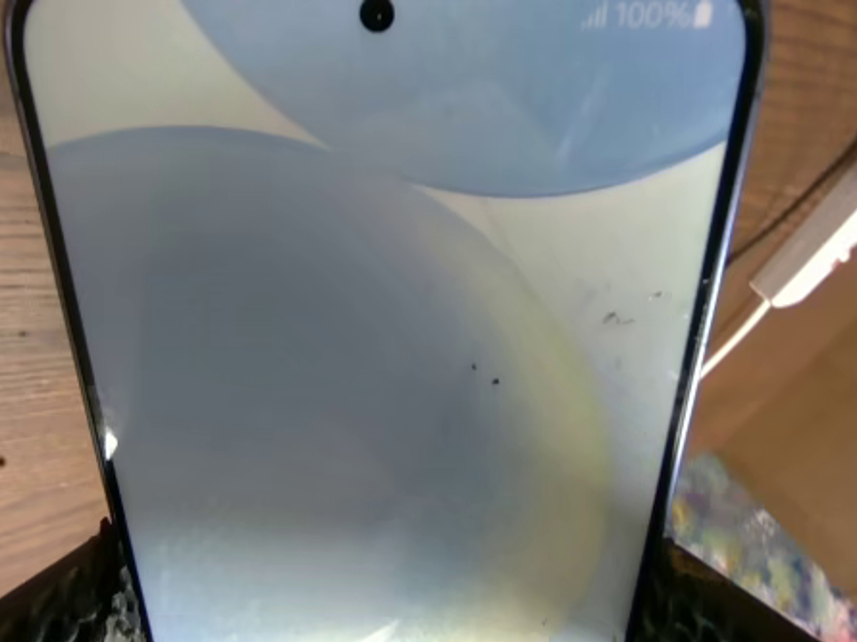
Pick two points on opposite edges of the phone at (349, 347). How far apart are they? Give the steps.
Physical span ≈ 7.4 cm
Opposite edges: (74, 347), (700, 347)
Span in the image = 700 − 74 = 626 px
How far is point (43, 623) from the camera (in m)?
0.07
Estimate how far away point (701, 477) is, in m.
0.96
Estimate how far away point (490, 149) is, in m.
0.07
